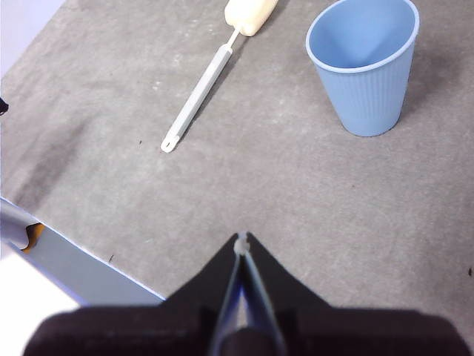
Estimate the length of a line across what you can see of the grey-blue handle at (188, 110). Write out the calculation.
Real span ≈ 16.9 cm
Edges: (164, 151), (228, 45)
Span in pixels = √((228 - 164)² + (151 - 45)²) = 124 px
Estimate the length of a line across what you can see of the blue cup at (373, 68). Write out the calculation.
Real span ≈ 7.0 cm
Edges: (316, 68), (409, 68)
Span in pixels = 409 - 316 = 93 px
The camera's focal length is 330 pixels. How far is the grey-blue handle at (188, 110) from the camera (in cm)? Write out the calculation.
Depth = focal length · real span / span in pixels = 330 · 16.9 / 124 = 45.0 cm
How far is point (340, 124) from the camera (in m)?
0.35
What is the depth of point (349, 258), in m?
0.29
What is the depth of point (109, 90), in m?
0.55
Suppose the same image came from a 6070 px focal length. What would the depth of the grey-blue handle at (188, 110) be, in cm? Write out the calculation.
Depth = focal length · real span / span in pixels = 6070 · 16.9 / 124 = 827.3 cm
